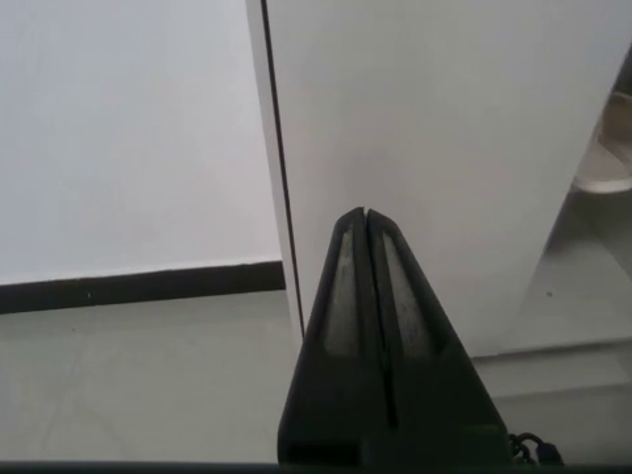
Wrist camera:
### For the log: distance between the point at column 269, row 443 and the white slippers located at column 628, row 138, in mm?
~547 millimetres

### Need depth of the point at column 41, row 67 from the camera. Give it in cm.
Roughly 49.4 centimetres.

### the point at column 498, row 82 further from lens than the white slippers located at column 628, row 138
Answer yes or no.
no

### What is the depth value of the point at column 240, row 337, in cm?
Approximately 67.5 centimetres.

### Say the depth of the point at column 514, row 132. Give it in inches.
Somewhere near 11.3 inches.

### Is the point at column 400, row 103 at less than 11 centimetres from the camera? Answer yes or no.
no

